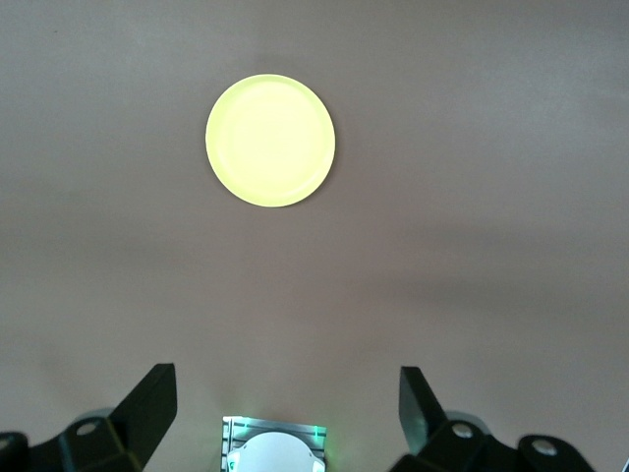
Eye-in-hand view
Operator: Distance from the jaw tips to the bright yellow round plate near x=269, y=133 along the approach axis in centimetres? Reply in plain English.
Robot: Around 41.2 centimetres forward.
Operator: What's the sideways correction so the jaws line up with the bright yellow round plate in centimetres? Reply in plain English.
Robot: Should be 5.4 centimetres to the left.
